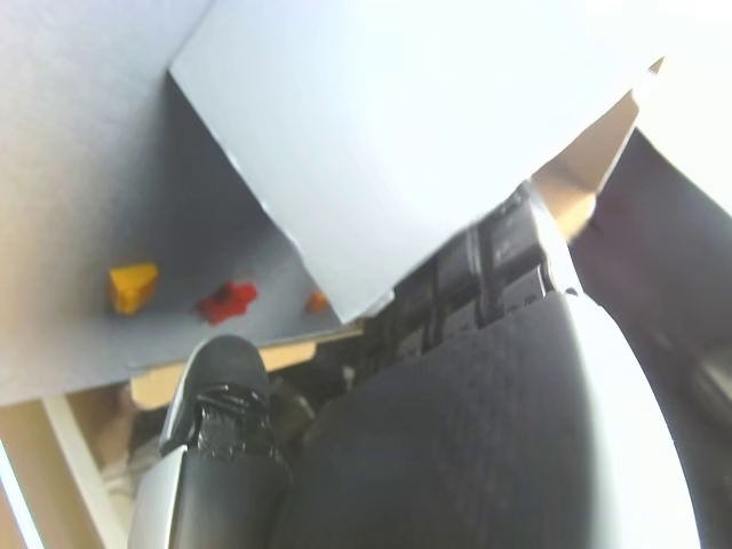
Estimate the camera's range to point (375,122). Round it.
14 centimetres
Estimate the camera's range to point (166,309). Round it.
37 centimetres
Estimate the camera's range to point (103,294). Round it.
30 centimetres
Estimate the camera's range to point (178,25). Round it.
18 centimetres
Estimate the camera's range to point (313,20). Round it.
15 centimetres
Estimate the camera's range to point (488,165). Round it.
12 centimetres
